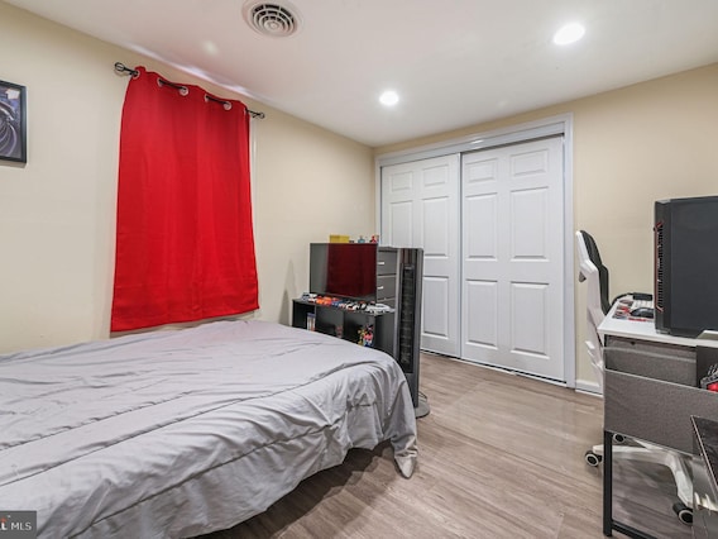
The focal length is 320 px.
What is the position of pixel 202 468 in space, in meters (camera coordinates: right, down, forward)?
(-0.52, 0.67, 1.07)

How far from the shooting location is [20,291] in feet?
5.82

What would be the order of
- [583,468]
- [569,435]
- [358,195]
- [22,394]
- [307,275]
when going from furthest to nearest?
[358,195] > [307,275] > [569,435] > [583,468] > [22,394]

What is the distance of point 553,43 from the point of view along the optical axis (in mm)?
2048

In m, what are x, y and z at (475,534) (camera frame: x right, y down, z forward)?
(0.48, 1.10, 1.35)

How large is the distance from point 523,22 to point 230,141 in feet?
7.04

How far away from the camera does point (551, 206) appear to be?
295 centimetres

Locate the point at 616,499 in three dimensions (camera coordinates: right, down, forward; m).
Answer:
(1.22, 1.09, 1.56)

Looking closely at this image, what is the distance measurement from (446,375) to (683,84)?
114 inches

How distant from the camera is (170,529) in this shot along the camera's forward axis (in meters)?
1.00

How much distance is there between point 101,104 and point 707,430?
3.12m

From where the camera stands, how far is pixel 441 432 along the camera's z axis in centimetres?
214

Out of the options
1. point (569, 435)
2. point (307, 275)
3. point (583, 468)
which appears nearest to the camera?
point (583, 468)

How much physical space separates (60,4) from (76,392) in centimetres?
204

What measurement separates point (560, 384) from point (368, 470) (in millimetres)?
2101

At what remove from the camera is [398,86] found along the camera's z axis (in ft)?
8.53

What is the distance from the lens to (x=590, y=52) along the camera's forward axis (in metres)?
2.14

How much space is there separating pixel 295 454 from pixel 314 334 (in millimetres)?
973

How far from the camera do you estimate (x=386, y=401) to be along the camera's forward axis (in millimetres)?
1803

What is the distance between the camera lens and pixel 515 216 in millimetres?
3157

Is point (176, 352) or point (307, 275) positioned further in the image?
point (307, 275)

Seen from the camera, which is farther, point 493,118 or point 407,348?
point 493,118

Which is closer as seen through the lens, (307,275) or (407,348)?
(407,348)
